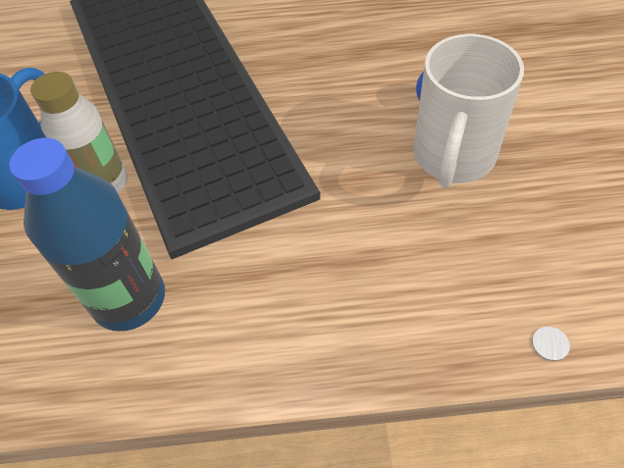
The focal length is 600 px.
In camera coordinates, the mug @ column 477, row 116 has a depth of 43.9 centimeters.
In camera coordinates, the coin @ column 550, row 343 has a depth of 42.0 centimeters.
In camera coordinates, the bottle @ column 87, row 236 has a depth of 35.1 centimeters.
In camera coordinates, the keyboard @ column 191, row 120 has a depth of 53.9 centimeters.
